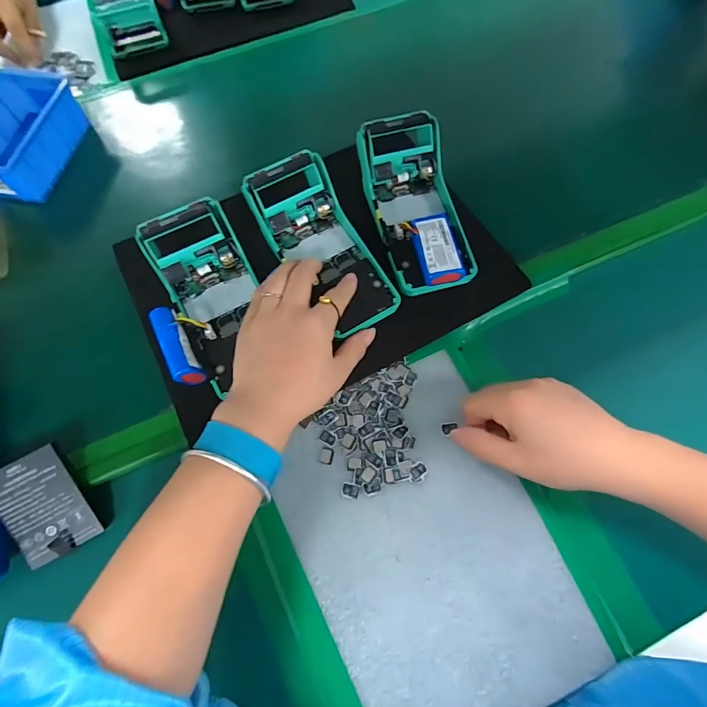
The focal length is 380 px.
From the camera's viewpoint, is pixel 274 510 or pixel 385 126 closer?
pixel 274 510

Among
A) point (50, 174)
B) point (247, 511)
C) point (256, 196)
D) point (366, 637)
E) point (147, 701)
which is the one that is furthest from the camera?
point (50, 174)

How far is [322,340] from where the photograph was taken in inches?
11.74

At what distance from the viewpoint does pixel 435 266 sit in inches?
13.30

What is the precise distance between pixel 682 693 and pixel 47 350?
595 mm

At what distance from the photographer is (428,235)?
35.0 cm

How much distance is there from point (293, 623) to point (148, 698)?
0.481 ft

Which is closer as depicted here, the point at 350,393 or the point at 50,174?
the point at 350,393

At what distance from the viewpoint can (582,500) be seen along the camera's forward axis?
324 mm

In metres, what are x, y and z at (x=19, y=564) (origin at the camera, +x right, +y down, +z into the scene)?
(-0.271, 0.170, 0.310)

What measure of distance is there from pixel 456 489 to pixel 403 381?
10.4 cm

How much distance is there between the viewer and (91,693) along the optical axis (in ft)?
0.527

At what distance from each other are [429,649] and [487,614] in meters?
0.052

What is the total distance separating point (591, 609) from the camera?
29.7 centimetres

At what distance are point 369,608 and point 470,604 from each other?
79mm

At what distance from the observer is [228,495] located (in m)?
0.242

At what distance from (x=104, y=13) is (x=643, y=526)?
79.6 centimetres

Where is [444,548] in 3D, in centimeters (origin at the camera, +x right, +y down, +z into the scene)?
(7.4, 15.9, 31.3)

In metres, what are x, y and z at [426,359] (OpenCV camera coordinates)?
(0.070, 0.006, 0.369)

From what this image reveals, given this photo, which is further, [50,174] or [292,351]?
[50,174]

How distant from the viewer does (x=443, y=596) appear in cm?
30.1

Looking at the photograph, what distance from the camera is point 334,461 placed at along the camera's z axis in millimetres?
336

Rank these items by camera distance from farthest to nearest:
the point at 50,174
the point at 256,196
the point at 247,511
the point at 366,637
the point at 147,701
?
the point at 50,174 → the point at 256,196 → the point at 366,637 → the point at 247,511 → the point at 147,701
